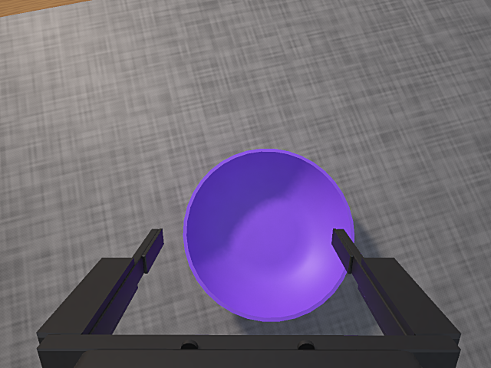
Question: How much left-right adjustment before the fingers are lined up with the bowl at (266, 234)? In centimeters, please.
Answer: Right by 1.9 cm.

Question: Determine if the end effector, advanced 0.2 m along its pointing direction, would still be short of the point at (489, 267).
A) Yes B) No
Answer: B

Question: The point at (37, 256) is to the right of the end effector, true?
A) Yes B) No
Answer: B

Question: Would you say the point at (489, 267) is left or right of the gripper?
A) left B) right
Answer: B

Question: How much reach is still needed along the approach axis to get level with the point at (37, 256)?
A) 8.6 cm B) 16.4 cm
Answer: A

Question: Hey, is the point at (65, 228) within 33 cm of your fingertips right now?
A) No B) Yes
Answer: B

